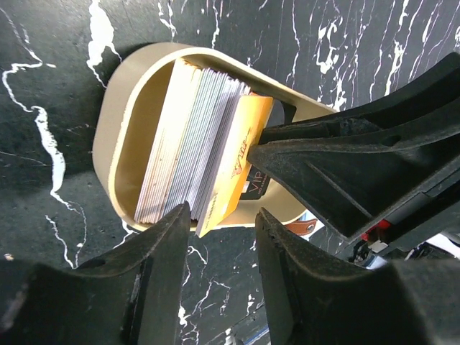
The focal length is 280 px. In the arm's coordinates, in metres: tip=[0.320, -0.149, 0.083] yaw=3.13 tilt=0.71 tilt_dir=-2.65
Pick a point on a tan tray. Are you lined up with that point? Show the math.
Tan tray: pixel (138, 84)
Where the gripper would land if lowered vertically: (208, 198)
Offset right in the picture ≈ -0.027 m
Offset up in the picture ≈ 0.065 m
Picture right, in the arm's axes = (cos(yaw), sin(yaw)) = (cos(3.13), sin(3.13)) = (-1.000, 0.012)
Picture up, in the arm's axes = (-sin(yaw), cos(yaw)) = (-0.012, -1.000)
Move = offset right · picture right + offset up · picture up = -0.027 · (-1.000, 0.012) + 0.065 · (-0.012, -1.000) = (0.026, -0.065) m
Goal = tip + move = (0.320, -0.149) + (0.026, -0.065) = (0.346, -0.214) m
Length of the move = √(0.026² + (-0.065)²) = 0.070 m
Lined up (within 0.02 m)? 0.070 ≥ 0.02, so no
